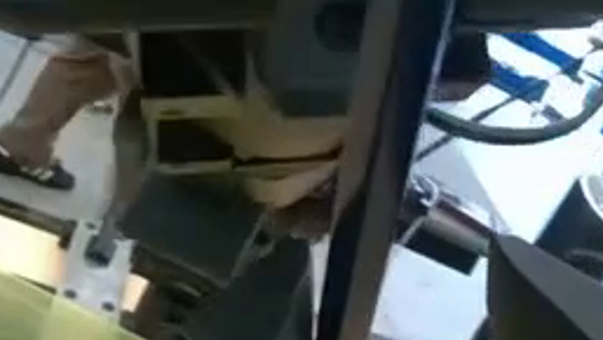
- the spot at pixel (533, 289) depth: 0.09 meters
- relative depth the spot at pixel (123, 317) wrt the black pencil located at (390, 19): 0.51 meters
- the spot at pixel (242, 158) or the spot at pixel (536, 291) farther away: The spot at pixel (242, 158)
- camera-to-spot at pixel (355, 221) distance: 0.09 meters
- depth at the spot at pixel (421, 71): 0.08 meters
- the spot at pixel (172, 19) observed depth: 0.07 meters
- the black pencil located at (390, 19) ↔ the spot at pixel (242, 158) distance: 0.07 meters
